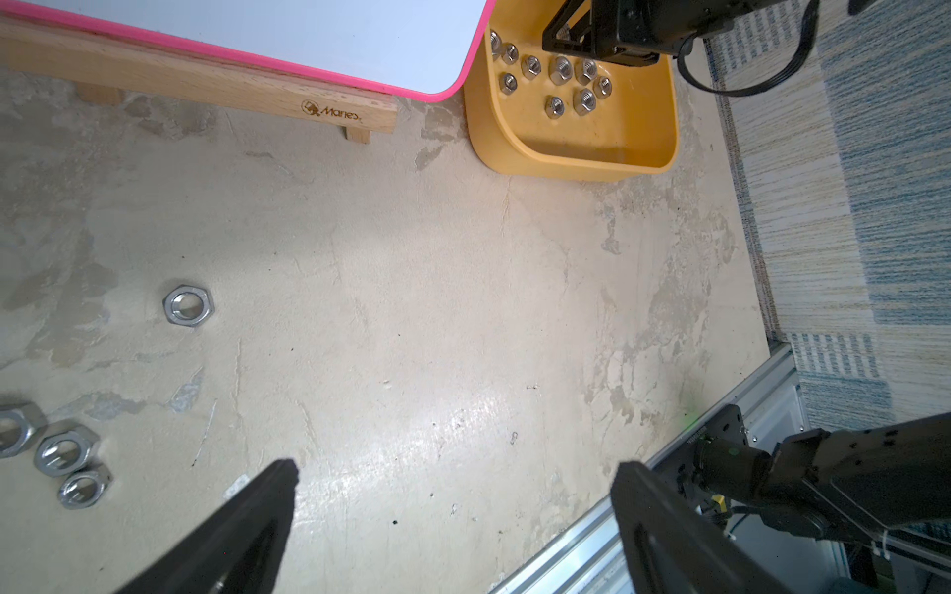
- If the image were mistakenly rotated a full 360 degrees, which side of centre would the wooden stand @ x=107, y=65 land on, left or right?
- Left.
- With 12 o'clock as straight ahead, which is closer to the direction of the hex nut @ x=84, y=487 for a viewer in front of the camera looking back at it: 9 o'clock or 3 o'clock?
- 3 o'clock.
- If a hook dragged the wooden stand @ x=107, y=65 horizontally until it reached the nearer side edge of the picture, would it move left or right?
- Left.
